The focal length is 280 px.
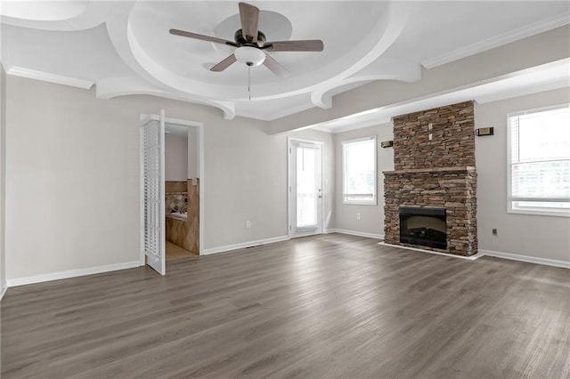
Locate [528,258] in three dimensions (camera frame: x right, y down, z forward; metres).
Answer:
(3.70, 1.05, 4.33)

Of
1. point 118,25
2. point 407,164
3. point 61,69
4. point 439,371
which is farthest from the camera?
point 407,164

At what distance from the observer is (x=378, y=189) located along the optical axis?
250 inches

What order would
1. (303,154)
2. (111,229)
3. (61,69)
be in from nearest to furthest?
1. (61,69)
2. (111,229)
3. (303,154)

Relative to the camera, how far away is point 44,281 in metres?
3.53

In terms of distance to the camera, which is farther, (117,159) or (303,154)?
(303,154)

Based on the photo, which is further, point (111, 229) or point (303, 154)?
point (303, 154)

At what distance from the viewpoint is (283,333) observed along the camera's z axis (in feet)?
7.39

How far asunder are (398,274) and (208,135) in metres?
3.76

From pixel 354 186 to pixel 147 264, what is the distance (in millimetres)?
4728

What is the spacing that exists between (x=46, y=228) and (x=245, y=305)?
2.80 metres

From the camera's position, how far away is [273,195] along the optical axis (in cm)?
604

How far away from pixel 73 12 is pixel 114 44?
1.55ft

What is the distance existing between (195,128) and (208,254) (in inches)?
93.8

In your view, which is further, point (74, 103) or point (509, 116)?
point (509, 116)

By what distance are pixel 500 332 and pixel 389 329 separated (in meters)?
0.85

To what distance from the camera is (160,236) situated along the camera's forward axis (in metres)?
3.79

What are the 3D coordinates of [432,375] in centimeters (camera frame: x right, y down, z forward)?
(90, 114, 174)

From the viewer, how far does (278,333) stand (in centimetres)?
226

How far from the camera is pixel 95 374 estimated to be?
5.80 feet

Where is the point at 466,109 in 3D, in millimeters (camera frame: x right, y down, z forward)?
(3068, -1349, 4820)

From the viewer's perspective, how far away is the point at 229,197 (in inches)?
211

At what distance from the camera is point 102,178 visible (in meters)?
3.99
